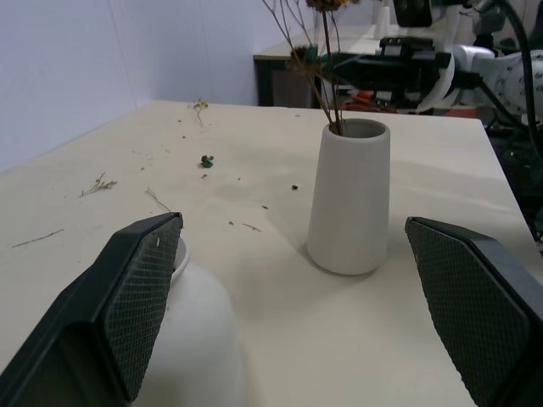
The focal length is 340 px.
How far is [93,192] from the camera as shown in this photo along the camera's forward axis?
0.46 m

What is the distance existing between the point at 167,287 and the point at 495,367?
7.8 cm

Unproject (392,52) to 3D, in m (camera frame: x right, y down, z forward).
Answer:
(0.099, -0.124, 0.271)

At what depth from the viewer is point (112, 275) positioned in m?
0.07

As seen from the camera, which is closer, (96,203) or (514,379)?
(514,379)

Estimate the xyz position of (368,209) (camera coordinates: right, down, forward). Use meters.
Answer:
(0.079, 0.004, 0.273)

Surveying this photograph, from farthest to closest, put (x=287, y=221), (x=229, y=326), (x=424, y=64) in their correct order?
1. (x=287, y=221)
2. (x=424, y=64)
3. (x=229, y=326)

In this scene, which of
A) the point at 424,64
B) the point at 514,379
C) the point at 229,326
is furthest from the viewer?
the point at 424,64

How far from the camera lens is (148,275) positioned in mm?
76

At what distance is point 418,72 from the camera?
270 millimetres

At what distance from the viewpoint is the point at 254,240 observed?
0.35 meters

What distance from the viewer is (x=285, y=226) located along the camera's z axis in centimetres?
37.2

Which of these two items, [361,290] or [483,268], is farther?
[361,290]

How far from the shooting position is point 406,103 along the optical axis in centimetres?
28.7

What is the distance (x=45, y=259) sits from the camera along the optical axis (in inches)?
13.66

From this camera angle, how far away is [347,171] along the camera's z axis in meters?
0.26

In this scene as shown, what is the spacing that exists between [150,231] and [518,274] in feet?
0.26

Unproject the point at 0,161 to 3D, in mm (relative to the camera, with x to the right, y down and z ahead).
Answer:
(-432, -69, 525)

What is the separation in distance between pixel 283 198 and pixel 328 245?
141 mm

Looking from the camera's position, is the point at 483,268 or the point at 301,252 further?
the point at 301,252

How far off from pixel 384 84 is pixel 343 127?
0.05m

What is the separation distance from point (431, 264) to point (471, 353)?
0.02 meters

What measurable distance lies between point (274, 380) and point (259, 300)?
2.86 inches
